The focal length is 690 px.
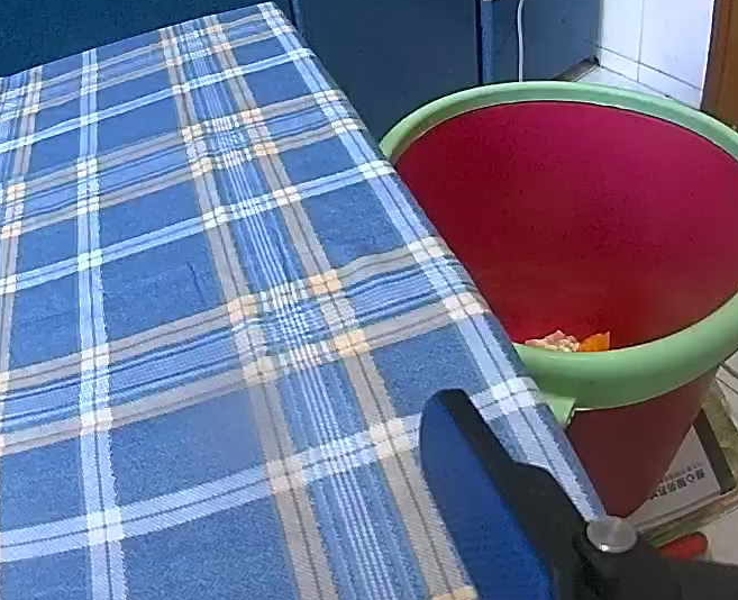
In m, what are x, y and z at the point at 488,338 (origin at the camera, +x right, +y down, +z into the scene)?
(0.047, 0.016, 0.269)

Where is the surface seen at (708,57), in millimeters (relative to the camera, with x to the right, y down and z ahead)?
(702, -442, 1201)

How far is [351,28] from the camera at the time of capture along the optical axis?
97.3 cm

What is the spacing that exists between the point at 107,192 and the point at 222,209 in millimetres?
77

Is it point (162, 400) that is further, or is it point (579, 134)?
point (579, 134)

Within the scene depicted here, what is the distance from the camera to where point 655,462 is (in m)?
0.431

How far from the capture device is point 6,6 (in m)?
0.634

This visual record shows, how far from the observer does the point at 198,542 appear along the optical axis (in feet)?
0.721

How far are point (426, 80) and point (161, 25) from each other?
1.681ft

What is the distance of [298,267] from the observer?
30.7cm

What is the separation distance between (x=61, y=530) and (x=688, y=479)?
0.462 metres

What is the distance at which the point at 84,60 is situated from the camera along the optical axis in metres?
0.499

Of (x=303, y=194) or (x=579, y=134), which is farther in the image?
(x=579, y=134)

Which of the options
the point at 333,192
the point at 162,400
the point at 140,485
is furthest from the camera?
the point at 333,192

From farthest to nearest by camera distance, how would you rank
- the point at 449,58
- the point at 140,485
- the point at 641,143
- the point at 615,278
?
the point at 449,58 > the point at 615,278 > the point at 641,143 > the point at 140,485

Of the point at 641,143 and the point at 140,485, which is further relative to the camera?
the point at 641,143

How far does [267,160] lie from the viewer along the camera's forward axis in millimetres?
370

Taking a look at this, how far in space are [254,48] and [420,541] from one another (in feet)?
1.238

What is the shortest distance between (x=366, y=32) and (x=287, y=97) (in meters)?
0.645

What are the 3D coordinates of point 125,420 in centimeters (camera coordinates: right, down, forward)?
(-9.3, 4.9, 25.4)

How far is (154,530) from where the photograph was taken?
0.222 m

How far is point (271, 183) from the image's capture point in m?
0.354

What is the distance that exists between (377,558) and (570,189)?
34.9 cm
